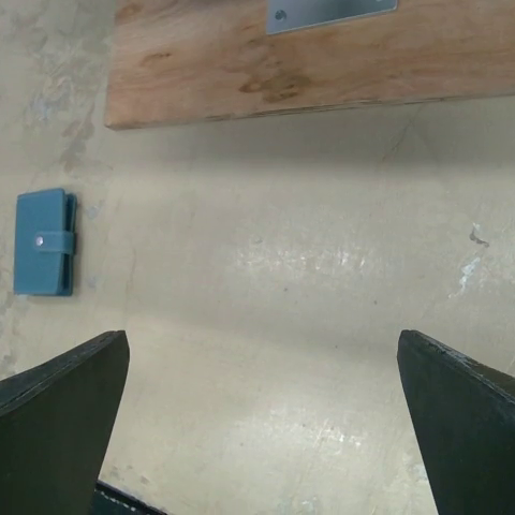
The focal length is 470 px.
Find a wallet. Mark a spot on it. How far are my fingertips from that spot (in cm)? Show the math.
Where the fingertips would meet: pixel (260, 346), depth: about 14.8 cm
Wallet: pixel (44, 220), depth: about 45.8 cm
Forward = object depth - fingertip depth = 45.8 - 14.8 = 31.0 cm
Right of the fingertips: about -21.7 cm
Down from the fingertips: about -6.9 cm
Straight-line distance = sqrt(forward^2 + right^2 + down^2) = sqrt(31.0^2 + (-21.7)^2 + (-6.9)^2) = 38.5 cm
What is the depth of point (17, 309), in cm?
50.3
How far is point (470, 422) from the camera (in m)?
0.095
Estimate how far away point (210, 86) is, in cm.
38.0
